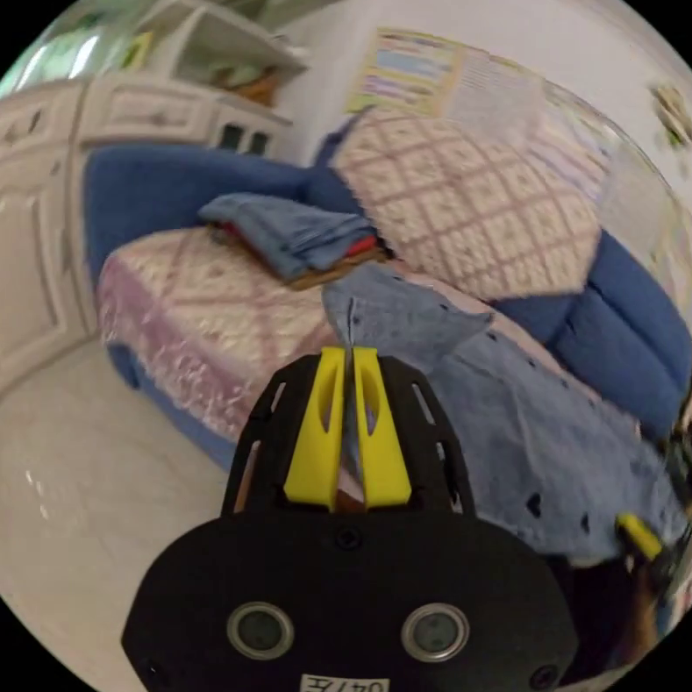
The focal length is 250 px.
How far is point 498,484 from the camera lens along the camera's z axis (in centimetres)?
74.3

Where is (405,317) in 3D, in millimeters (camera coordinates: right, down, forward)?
(362, -173, 1457)

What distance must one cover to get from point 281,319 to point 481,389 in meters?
1.065

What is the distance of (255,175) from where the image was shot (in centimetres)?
188.1

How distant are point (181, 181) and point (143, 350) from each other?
1269mm

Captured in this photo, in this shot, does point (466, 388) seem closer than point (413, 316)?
Yes

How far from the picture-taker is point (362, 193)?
225.2 cm

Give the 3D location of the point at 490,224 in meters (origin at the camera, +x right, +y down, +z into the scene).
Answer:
(1.376, -1.179, 1.941)

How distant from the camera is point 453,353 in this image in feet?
4.363

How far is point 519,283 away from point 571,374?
1212mm

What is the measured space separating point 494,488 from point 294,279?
1442 millimetres

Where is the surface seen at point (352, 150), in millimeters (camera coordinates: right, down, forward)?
(47, -2143, 2203)

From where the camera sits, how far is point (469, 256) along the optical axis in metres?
2.074

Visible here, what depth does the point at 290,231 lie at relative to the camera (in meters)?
1.371

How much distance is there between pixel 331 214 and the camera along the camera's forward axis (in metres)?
1.637

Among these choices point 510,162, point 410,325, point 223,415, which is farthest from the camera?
point 510,162

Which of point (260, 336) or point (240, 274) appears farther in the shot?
point (240, 274)

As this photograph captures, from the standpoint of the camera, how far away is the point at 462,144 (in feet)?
6.217

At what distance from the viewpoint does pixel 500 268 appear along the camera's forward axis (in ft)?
6.567

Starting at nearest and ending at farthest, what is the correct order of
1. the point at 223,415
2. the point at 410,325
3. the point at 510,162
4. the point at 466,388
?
the point at 223,415
the point at 466,388
the point at 410,325
the point at 510,162

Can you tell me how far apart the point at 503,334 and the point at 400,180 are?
1.815 m

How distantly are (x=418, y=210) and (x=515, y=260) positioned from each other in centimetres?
105.6

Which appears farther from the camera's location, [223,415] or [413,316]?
[413,316]
